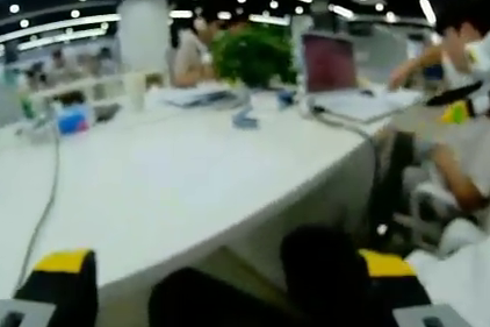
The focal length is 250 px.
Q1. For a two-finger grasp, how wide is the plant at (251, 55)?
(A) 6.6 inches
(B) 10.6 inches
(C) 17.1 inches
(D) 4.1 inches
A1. B

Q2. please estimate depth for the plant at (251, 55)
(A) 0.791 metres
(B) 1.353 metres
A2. A

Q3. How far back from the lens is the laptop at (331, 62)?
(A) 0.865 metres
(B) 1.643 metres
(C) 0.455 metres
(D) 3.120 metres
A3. A

